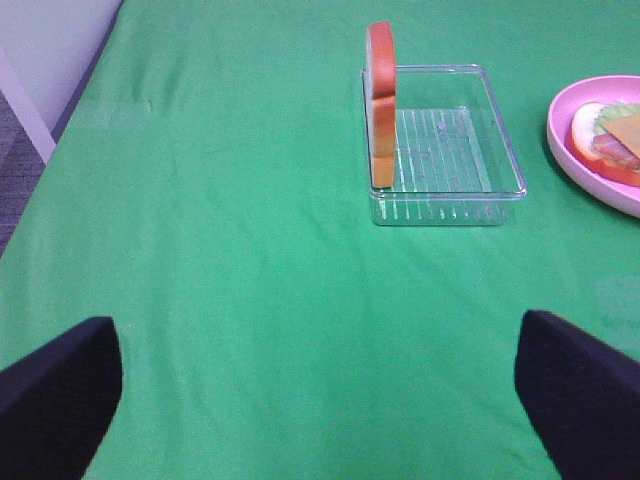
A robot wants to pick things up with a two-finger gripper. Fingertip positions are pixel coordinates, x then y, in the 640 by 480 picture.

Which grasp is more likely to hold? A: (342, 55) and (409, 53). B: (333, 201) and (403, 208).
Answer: A

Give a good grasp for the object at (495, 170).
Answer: [[346, 54], [407, 62]]

